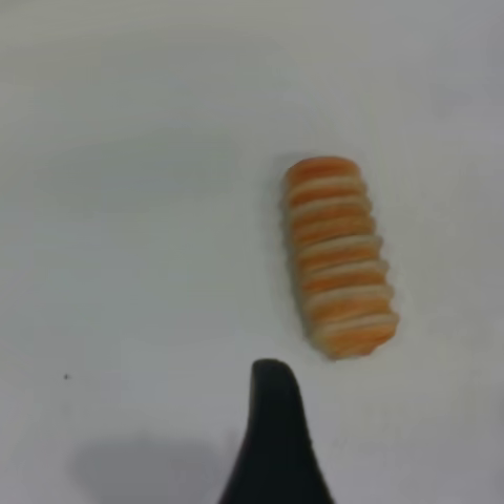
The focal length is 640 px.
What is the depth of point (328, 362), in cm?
46.9
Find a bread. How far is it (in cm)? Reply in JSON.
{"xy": [340, 256], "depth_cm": 45.1}
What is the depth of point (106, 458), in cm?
45.4
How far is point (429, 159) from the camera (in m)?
0.52
